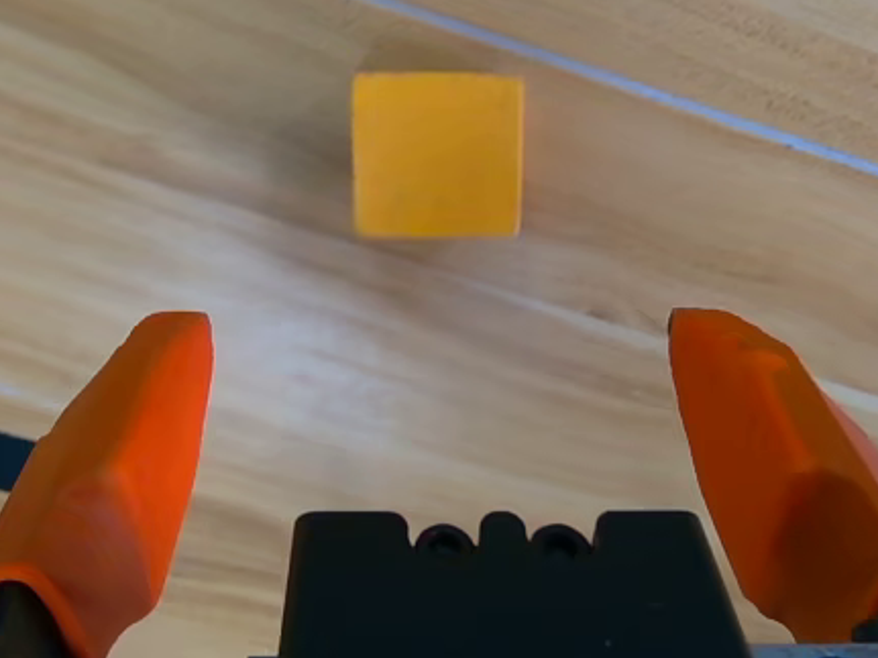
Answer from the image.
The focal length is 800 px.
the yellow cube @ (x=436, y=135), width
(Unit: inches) Probably around 1.5in.
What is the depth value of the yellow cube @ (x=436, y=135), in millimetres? 188mm or so.
